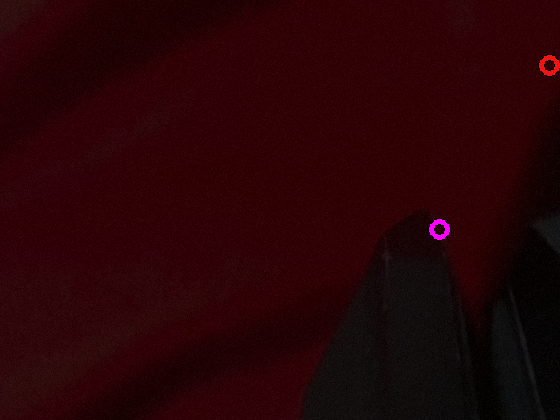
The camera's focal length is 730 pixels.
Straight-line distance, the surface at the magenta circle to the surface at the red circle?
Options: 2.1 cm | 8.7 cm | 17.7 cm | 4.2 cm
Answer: 2.1 cm
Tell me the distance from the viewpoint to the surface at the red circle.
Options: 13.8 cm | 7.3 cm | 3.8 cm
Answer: 7.3 cm
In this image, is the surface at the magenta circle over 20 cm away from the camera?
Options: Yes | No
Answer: No
